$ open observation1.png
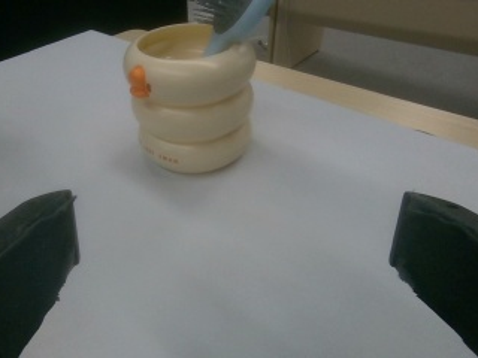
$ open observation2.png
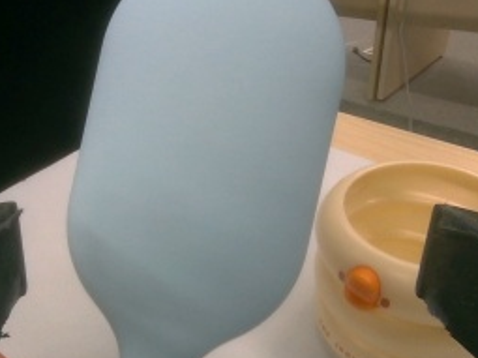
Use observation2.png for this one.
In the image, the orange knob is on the right.
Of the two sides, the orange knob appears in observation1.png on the left.
